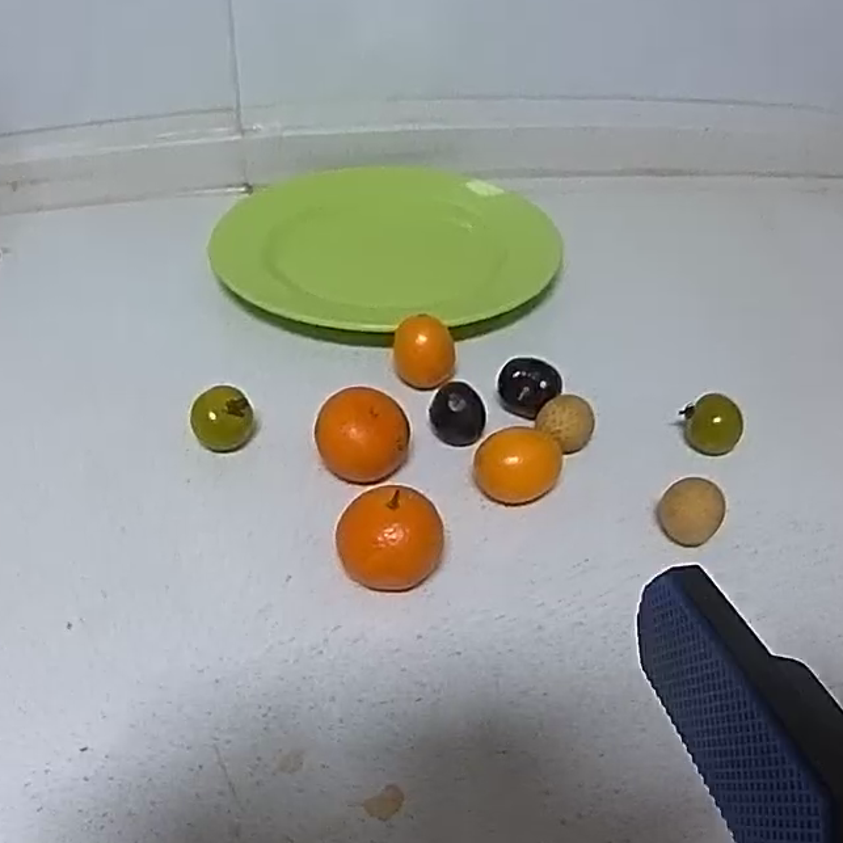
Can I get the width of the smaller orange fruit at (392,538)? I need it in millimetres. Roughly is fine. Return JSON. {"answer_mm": 39}
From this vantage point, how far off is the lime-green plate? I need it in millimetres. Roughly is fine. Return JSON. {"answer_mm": 508}
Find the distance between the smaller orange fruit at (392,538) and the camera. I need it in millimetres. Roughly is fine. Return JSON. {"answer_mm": 276}
